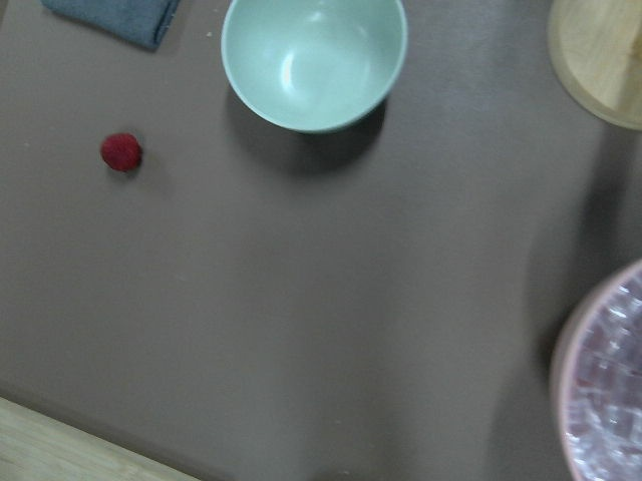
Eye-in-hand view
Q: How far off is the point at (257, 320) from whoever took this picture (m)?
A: Approx. 0.382 m
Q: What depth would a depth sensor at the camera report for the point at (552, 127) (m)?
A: Approx. 0.360 m
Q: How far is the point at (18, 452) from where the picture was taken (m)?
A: Approx. 0.398 m
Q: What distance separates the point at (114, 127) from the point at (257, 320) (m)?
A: Approx. 0.212 m
